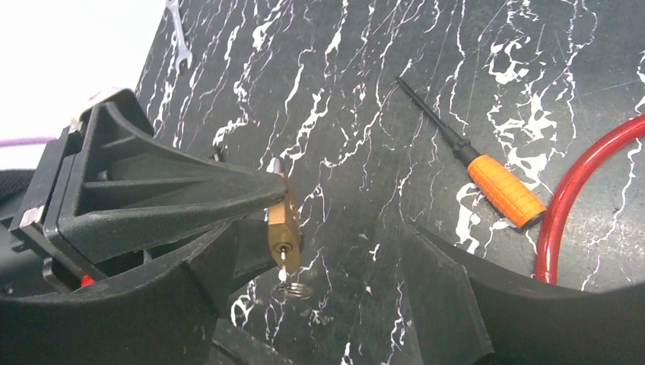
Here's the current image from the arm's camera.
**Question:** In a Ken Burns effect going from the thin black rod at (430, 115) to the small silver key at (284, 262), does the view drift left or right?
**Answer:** Left

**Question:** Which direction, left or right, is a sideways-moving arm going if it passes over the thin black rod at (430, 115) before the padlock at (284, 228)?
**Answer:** Left

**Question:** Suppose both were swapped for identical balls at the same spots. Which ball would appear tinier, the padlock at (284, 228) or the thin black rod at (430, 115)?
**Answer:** The thin black rod

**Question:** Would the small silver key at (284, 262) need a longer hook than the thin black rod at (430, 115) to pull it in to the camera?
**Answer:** No

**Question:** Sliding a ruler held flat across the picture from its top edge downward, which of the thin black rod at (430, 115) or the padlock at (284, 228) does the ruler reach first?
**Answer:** The thin black rod

